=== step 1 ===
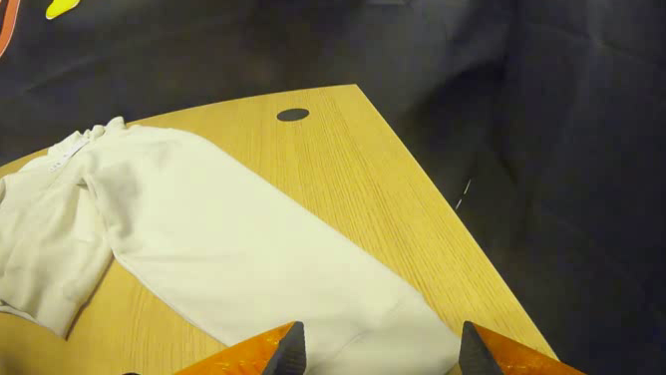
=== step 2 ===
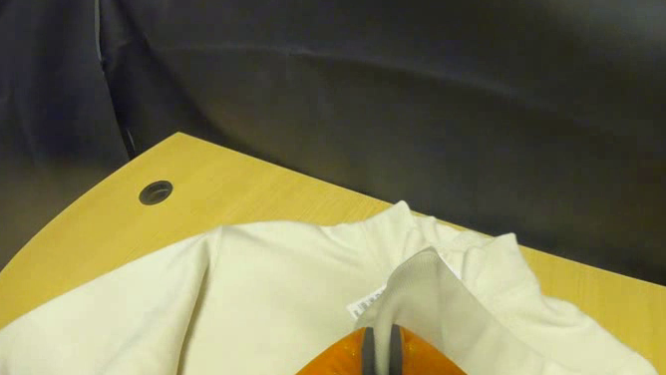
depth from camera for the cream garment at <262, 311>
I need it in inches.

10.7 in

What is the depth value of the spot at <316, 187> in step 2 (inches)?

17.4 in

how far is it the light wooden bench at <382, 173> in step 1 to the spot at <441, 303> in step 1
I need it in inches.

7.7 in

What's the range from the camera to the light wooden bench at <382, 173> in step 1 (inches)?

14.2 in

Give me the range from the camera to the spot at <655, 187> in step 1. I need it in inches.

11.9 in

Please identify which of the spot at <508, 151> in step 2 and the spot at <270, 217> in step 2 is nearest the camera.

the spot at <508, 151> in step 2

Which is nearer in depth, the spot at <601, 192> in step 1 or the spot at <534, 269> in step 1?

the spot at <601, 192> in step 1

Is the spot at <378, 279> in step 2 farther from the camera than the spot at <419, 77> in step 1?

no

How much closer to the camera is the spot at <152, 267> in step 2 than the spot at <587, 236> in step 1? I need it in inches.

5.6 in

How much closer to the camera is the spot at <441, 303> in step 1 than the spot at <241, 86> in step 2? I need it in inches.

8.9 in

